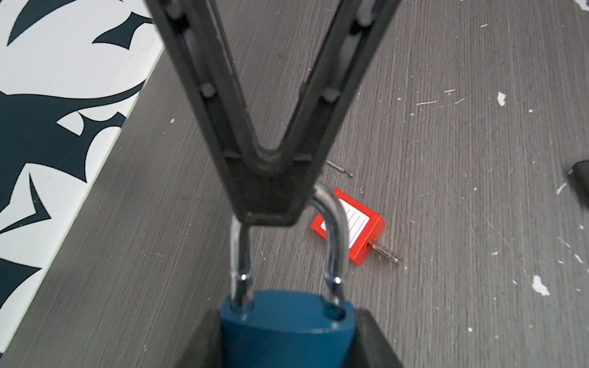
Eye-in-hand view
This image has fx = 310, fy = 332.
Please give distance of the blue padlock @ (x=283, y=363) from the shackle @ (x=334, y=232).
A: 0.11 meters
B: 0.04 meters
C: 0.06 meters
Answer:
B
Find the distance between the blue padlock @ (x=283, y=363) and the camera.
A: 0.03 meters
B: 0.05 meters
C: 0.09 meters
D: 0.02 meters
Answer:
C
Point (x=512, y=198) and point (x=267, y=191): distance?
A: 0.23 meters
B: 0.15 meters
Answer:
A
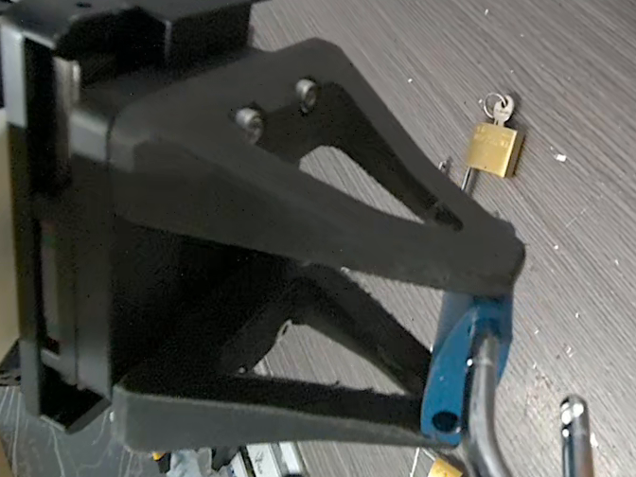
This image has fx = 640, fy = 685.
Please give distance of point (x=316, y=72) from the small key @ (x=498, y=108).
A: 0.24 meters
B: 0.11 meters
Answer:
A
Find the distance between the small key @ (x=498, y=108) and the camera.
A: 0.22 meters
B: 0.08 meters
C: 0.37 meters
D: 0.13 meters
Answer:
C
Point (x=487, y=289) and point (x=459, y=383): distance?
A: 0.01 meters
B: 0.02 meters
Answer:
B
